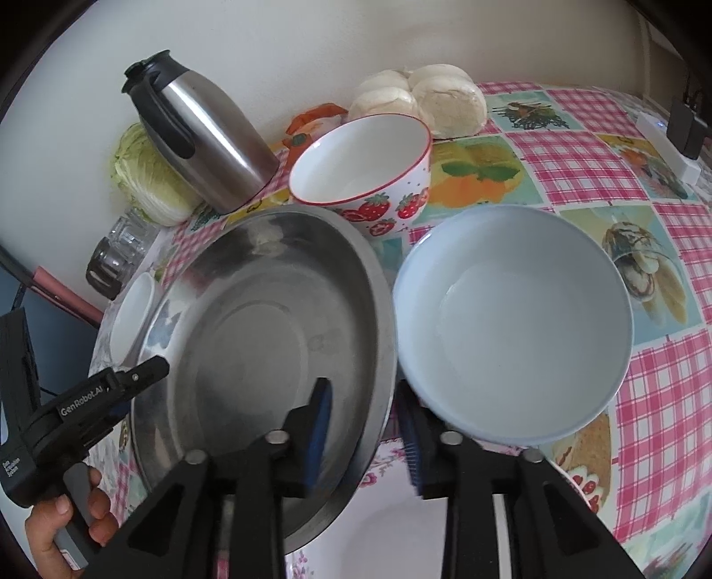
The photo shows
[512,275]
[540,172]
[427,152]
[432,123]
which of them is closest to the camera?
[512,275]

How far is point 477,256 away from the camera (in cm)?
13.7

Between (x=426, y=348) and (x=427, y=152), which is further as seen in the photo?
(x=427, y=152)

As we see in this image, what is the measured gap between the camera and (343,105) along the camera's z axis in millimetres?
374

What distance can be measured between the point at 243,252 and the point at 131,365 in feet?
0.592

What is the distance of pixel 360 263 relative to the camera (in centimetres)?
13.3

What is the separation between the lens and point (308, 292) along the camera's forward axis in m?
0.177

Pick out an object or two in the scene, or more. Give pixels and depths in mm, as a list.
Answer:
- strawberry bowl (365, 178): 237 mm
- blue bowl (512, 330): 125 mm

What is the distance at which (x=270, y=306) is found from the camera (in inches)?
7.42

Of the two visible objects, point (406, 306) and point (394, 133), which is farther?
point (394, 133)

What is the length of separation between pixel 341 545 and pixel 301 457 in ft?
0.349

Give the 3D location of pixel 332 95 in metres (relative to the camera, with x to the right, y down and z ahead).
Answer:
(-0.049, -0.374, 0.356)

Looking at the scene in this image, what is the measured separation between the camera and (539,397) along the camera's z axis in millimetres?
99

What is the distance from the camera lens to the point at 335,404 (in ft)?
0.457

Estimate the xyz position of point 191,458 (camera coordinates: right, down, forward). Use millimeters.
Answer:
(-52, 44, 63)

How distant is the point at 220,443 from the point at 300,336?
9.7 cm

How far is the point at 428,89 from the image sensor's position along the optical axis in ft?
0.624

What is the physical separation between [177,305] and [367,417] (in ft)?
0.683
